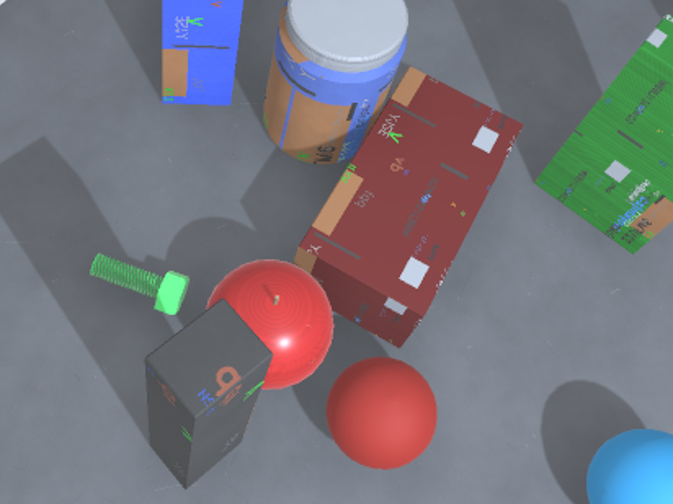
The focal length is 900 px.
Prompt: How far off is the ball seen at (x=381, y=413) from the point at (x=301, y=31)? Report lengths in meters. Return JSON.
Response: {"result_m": 0.232}

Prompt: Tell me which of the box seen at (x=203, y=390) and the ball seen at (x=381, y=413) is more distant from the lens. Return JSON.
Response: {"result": "ball"}

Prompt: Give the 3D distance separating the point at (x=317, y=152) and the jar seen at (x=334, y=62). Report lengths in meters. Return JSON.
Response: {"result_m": 0.101}

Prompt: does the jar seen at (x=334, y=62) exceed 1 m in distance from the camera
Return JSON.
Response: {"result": false}

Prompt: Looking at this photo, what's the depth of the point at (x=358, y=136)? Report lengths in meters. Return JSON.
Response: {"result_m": 0.630}

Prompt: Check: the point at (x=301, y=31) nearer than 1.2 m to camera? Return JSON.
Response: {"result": true}

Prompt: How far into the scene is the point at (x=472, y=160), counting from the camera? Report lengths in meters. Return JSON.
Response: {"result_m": 0.604}

